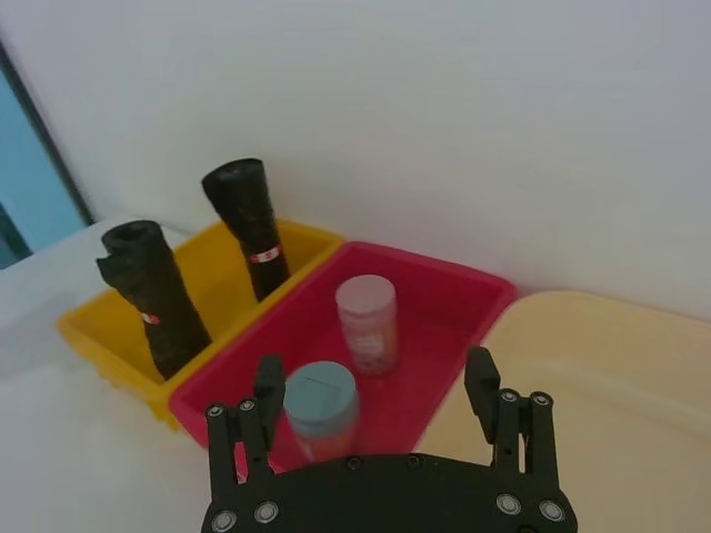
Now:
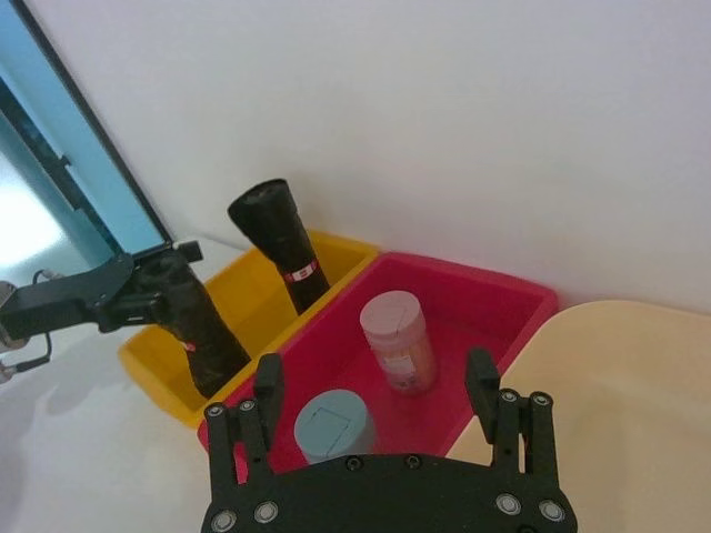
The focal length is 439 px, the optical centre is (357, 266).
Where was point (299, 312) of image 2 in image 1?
[260, 294]
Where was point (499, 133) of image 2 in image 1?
[481, 136]
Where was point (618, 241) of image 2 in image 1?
[572, 239]
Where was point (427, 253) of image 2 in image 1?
[392, 244]
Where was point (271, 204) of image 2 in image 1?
[246, 183]
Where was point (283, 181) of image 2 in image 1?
[259, 161]
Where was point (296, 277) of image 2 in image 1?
[261, 258]
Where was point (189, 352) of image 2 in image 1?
[150, 325]
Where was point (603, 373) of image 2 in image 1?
[548, 356]
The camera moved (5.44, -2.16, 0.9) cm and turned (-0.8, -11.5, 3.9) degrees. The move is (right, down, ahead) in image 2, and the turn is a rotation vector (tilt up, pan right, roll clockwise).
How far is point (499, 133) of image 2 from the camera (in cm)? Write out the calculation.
Match in image 1: (481, 136)
Lens distortion: small
With the camera's turn undone = (481, 136) rotated by (0.8, 11.5, -3.9) degrees = (574, 106)
Disparity in x = 574 − 499 = 75 px
Pixels from centre = 574 − 357 = 217 px
Depth = (focal length × move right − pixels from centre × move ahead) ÷ disparity = (439 × 5.44 − 217 × 0.9) ÷ 75 = (2388.16 − 195.3) ÷ 75 = 2192.86 ÷ 75 = 29.2 cm
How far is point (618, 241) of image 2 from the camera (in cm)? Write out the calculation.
Match in image 1: (572, 239)
Lens distortion: small
With the camera's turn undone = (572, 239) rotated by (0.8, 11.5, -3.9) degrees = (692, 209)
Disparity in x = 692 − 618 = 74 px
Pixels from centre = 692 − 357 = 335 px
Depth = (focal length × move right − pixels from centre × move ahead) ÷ disparity = (439 × 5.44 − 335 × 0.9) ÷ 74 = (2388.16 − 301.5) ÷ 74 = 2086.66 ÷ 74 = 28.2 cm
